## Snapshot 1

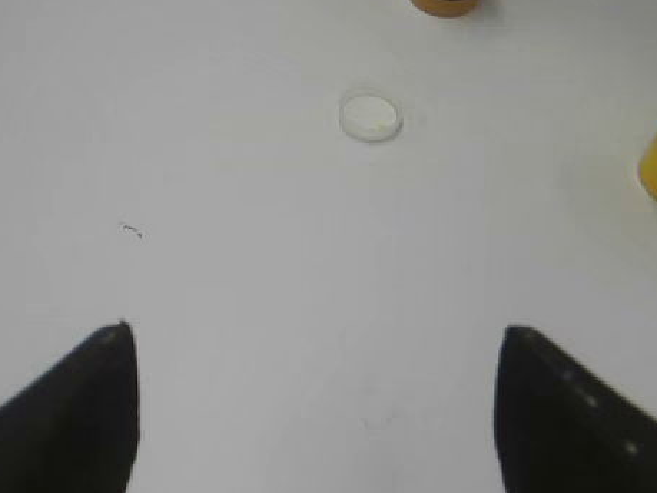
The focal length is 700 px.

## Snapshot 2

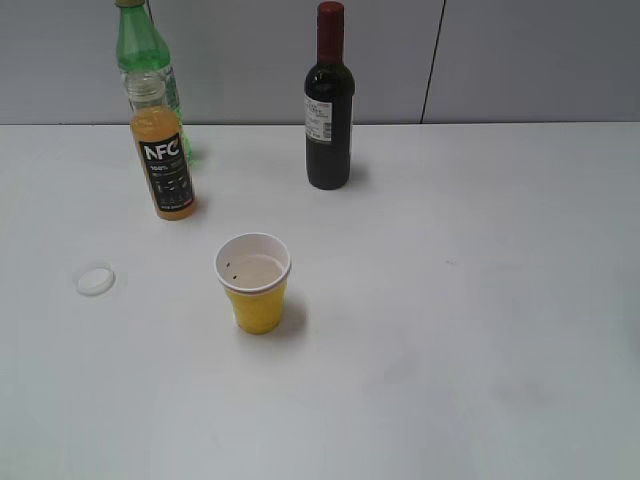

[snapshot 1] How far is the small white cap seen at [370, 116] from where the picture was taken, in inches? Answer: about 17.2 inches
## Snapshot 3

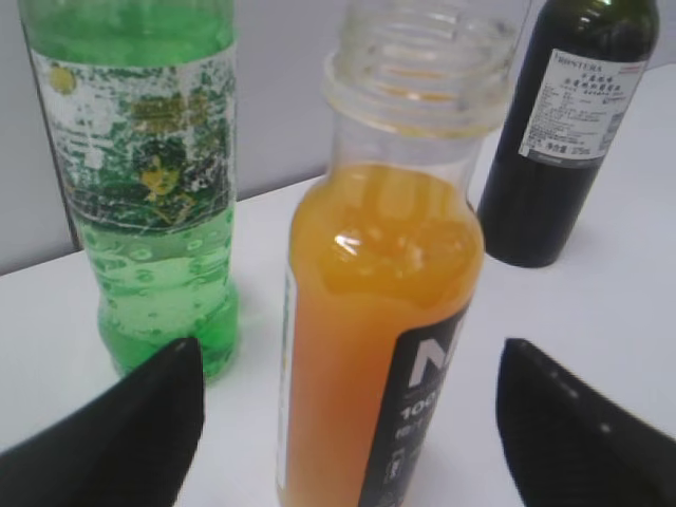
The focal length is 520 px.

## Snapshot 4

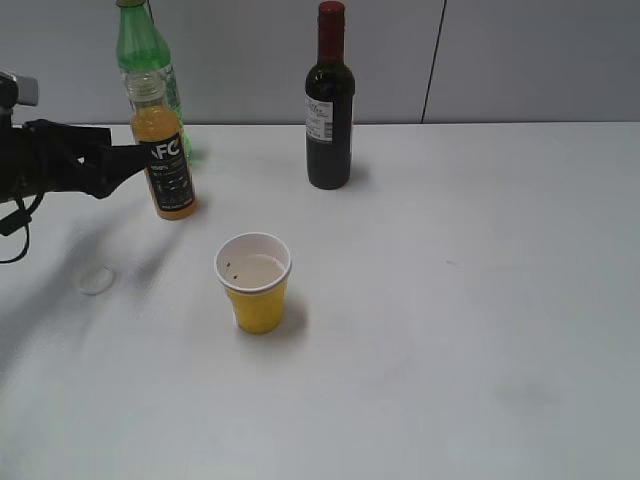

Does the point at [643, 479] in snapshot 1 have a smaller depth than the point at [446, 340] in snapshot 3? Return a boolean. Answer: true
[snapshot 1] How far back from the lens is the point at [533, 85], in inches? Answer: about 18.2 inches
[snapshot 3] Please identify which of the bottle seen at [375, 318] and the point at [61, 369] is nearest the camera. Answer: the bottle seen at [375, 318]
